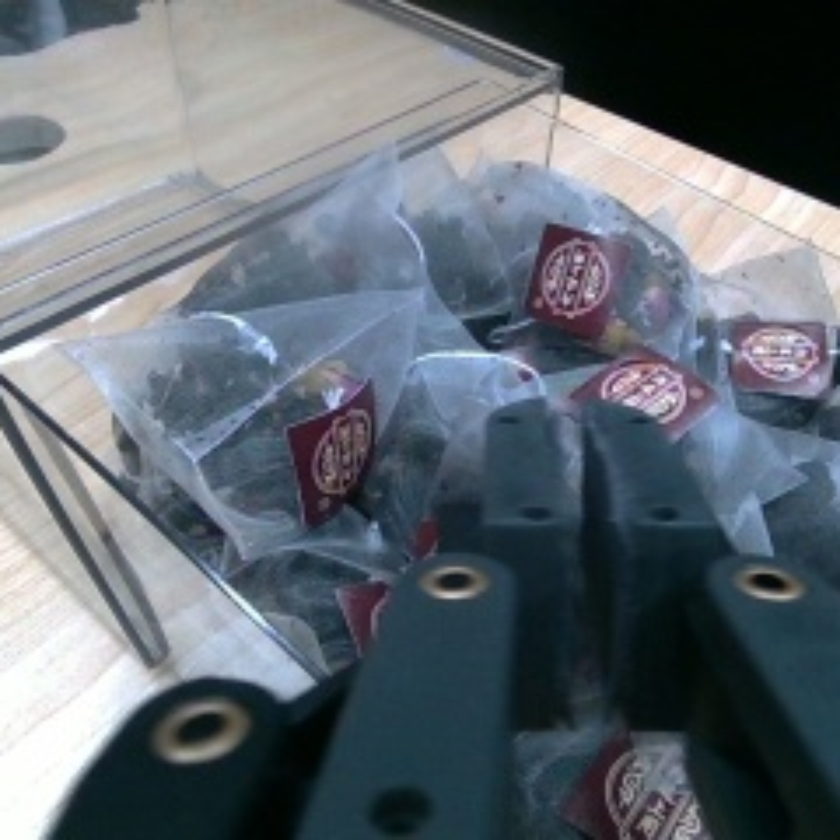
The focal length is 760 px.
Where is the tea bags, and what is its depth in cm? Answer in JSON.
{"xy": [327, 435], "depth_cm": 12.0}
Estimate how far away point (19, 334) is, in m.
0.117
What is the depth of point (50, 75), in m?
0.268
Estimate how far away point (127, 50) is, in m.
0.285
